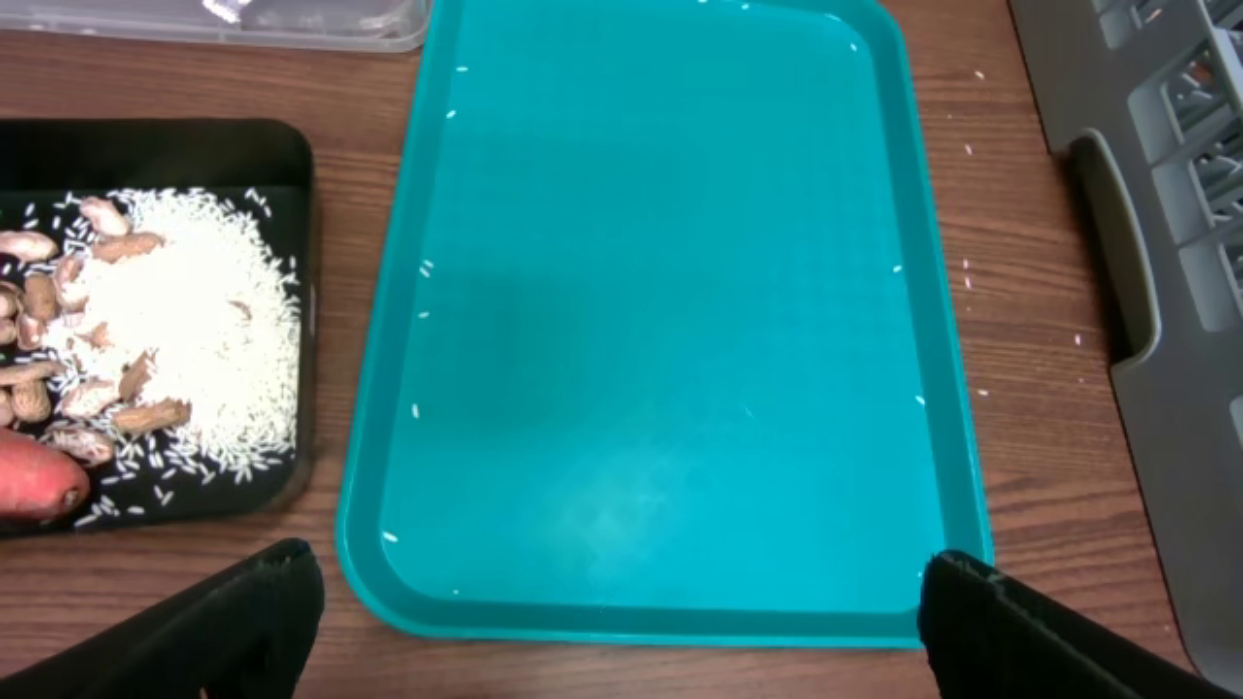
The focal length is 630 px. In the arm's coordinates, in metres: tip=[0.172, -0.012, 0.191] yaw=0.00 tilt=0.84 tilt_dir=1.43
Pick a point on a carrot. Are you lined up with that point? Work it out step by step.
Carrot: at (39, 476)
Going straight down, the gripper lands at: (549, 590)
Gap right in the picture ≈ -0.204 m
Gap up in the picture ≈ 0.039 m
Picture right, in the arm's axes = (cos(yaw), sin(yaw)) = (cos(0.00), sin(0.00)) = (1.000, 0.000)
Picture up, in the arm's axes = (-sin(yaw), cos(yaw)) = (0.000, 1.000)
Move = gap right × picture right + gap up × picture up = -0.204 × (1.000, 0.000) + 0.039 × (0.000, 1.000) = (-0.204, 0.039) m
Goal = tip + move = (0.172, -0.012) + (-0.204, 0.039) = (-0.032, 0.027) m
Distance to move = √((-0.204)² + 0.039²) = 0.208 m
Lined up (within 0.02 m)? 0.208 ≥ 0.02, so no
